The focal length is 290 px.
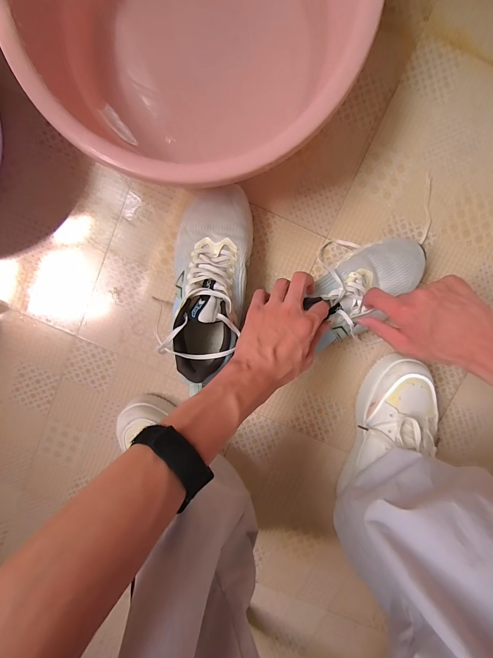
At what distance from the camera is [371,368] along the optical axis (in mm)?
455

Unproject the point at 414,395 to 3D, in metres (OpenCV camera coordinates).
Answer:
(0.234, 0.093, 0.400)

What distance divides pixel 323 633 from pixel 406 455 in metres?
0.445

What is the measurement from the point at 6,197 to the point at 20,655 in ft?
1.668

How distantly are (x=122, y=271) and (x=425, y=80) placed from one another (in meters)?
0.508

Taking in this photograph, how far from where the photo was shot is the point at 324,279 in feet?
1.274

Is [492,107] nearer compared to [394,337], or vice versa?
[394,337]

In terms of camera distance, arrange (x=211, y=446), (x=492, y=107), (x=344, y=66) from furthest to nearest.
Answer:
1. (x=492, y=107)
2. (x=344, y=66)
3. (x=211, y=446)

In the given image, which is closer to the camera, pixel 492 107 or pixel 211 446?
pixel 211 446

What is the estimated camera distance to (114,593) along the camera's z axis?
0.555ft

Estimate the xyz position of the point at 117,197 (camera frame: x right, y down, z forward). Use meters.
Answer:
(-0.193, -0.197, 0.430)

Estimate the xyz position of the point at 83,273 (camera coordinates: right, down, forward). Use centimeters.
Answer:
(-25.2, -8.6, 44.3)

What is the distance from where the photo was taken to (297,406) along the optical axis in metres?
0.471

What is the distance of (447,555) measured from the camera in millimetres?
224

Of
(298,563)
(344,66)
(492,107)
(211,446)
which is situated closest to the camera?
(211,446)

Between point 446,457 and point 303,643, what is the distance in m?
0.436

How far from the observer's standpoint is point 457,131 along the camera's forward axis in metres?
0.402

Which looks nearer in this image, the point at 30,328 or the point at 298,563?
the point at 30,328

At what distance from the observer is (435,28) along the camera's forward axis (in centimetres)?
38.3

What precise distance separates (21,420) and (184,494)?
423mm

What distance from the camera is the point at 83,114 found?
1.076 feet

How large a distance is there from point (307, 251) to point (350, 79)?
0.202 meters

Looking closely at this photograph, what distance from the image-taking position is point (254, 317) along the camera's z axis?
34.0 cm
